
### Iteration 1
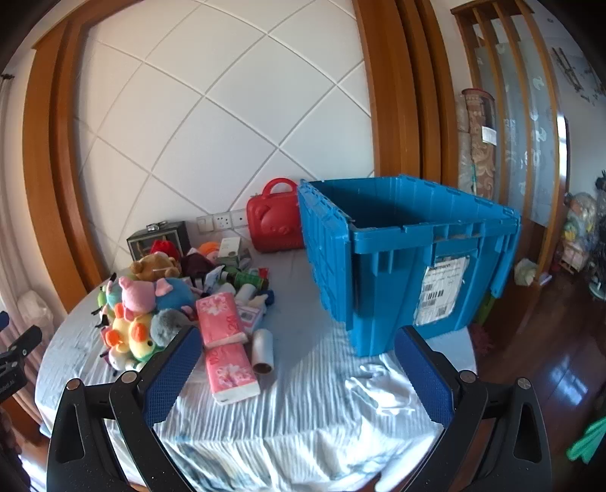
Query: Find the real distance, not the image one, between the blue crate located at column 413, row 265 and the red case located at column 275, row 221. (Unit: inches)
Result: about 25.7 inches
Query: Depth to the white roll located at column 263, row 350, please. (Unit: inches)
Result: about 18.0 inches
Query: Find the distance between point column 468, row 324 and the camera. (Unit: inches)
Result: about 18.4 inches
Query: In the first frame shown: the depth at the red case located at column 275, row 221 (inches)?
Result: about 36.0 inches

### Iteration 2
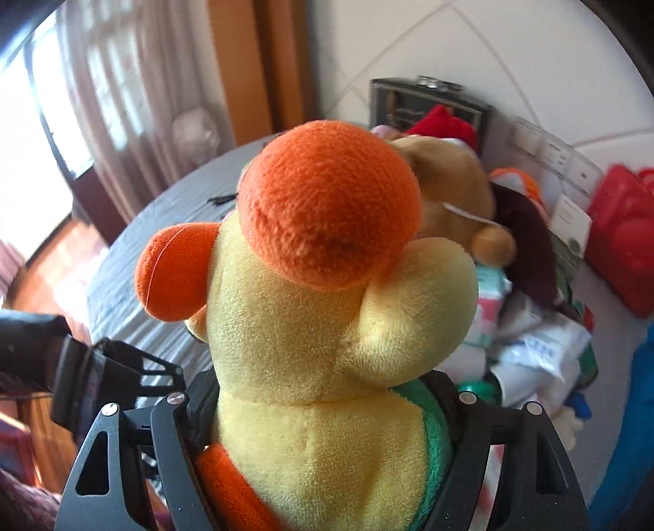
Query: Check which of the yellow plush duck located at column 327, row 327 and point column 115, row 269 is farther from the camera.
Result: point column 115, row 269
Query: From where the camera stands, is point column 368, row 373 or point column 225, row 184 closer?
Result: point column 368, row 373
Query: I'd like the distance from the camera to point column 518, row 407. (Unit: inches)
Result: about 6.1 inches
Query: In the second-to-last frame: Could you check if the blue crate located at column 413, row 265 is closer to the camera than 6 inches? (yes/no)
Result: no
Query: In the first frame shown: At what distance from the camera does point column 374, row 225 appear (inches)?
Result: about 34.6 inches
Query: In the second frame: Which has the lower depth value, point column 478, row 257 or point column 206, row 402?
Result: point column 206, row 402
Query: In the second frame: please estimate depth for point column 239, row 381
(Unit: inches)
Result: about 2.8 inches
